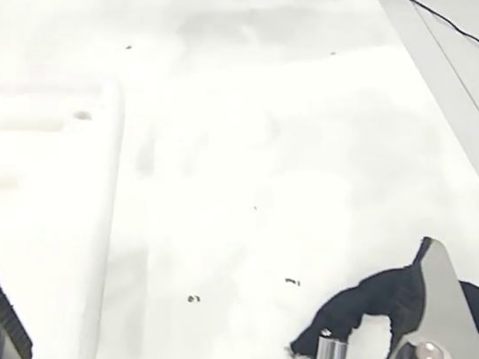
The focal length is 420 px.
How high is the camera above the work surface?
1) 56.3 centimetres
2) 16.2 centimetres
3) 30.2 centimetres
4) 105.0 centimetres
3
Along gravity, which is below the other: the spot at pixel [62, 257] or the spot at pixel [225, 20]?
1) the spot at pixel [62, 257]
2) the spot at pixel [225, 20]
2
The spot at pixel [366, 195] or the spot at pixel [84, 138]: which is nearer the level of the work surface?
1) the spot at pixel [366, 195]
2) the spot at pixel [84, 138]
1
